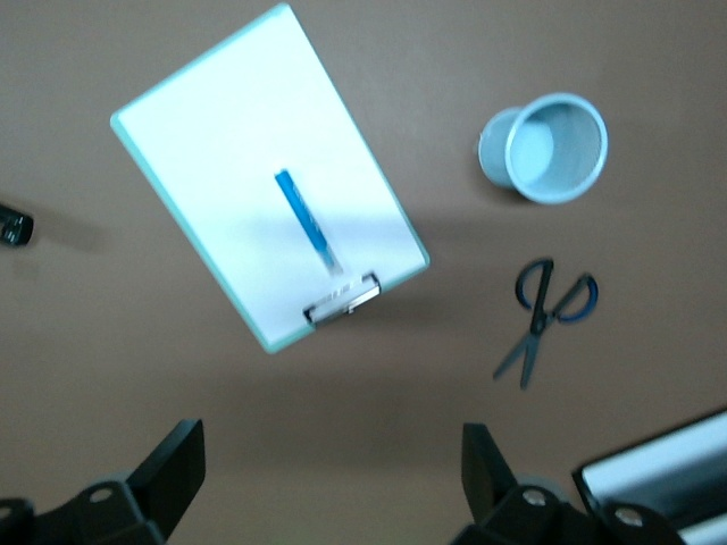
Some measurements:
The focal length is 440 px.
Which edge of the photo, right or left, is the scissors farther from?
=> left
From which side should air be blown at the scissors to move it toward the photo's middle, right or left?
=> right
